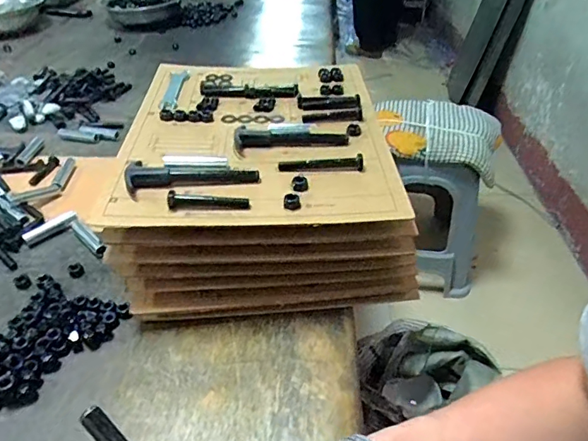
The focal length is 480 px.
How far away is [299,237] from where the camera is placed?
1.490 feet

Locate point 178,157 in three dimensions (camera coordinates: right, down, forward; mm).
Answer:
(-123, -68, 513)

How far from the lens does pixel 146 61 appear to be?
1.112m

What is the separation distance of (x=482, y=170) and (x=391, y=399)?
658 millimetres

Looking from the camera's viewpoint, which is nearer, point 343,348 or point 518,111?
point 343,348

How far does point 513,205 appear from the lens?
6.588 ft

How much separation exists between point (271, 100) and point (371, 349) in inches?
28.30

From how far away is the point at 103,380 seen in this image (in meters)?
0.459

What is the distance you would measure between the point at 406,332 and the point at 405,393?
5.45 inches

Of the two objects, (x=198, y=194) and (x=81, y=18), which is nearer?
(x=198, y=194)

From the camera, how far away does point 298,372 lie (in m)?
0.457

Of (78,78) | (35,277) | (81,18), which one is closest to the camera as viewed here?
(35,277)

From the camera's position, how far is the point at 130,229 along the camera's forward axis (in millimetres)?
444

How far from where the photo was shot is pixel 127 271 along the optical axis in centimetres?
47.0

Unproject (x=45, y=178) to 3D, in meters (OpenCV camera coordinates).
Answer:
(-0.370, -0.063, 0.721)

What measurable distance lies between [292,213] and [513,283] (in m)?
1.451

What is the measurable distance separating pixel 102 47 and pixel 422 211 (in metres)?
1.286

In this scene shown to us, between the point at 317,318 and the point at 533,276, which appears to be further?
the point at 533,276

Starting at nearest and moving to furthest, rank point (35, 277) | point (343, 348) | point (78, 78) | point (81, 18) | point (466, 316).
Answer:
point (343, 348) → point (35, 277) → point (78, 78) → point (81, 18) → point (466, 316)

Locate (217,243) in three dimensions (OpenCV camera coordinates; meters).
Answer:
(-0.073, 0.022, 0.458)

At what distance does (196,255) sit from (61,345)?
6.46 inches

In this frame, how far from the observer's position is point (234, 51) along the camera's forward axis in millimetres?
1159

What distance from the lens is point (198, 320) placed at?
0.505 meters
